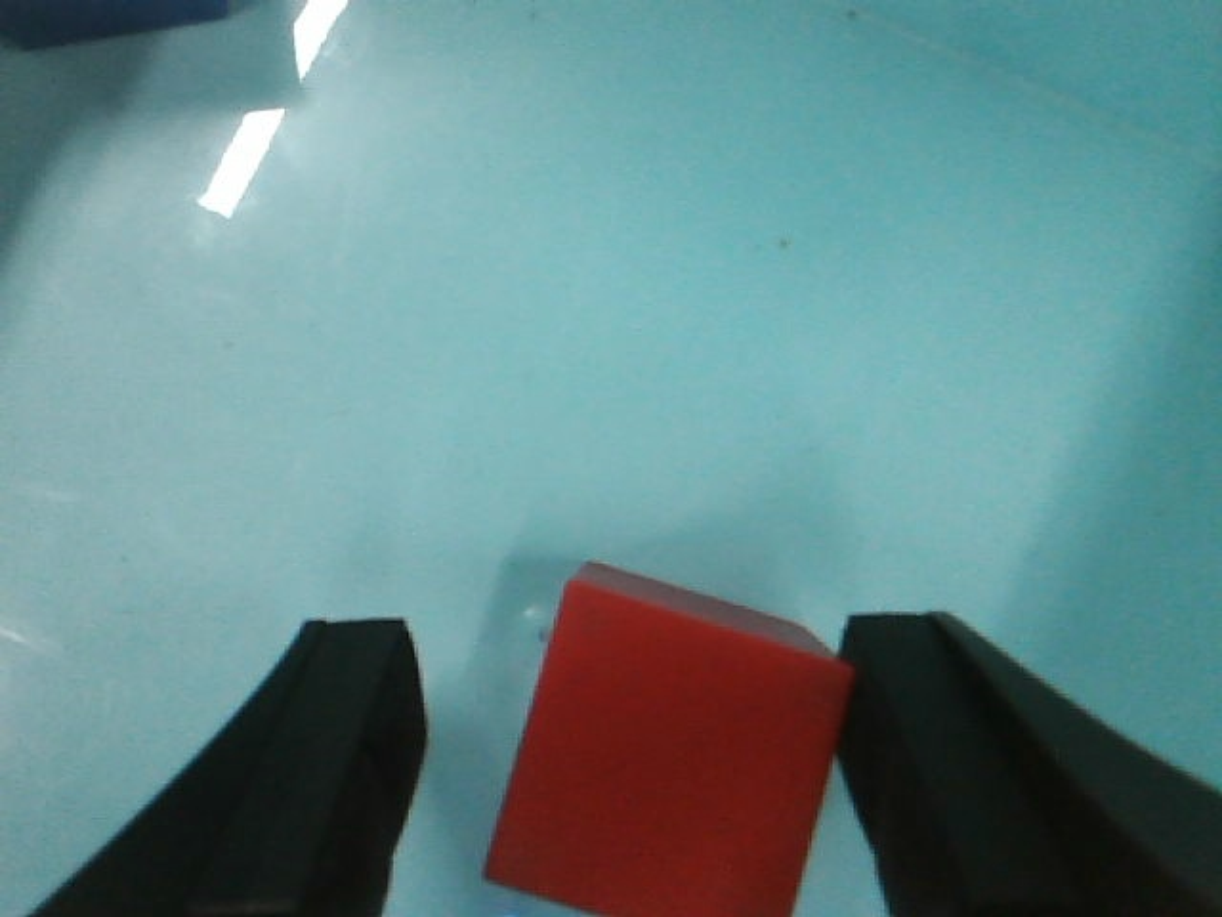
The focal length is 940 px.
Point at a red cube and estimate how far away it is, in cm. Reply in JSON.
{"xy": [669, 782], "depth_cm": 11.0}
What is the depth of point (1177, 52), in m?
0.133
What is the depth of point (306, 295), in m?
0.161
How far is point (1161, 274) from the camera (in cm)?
15.6
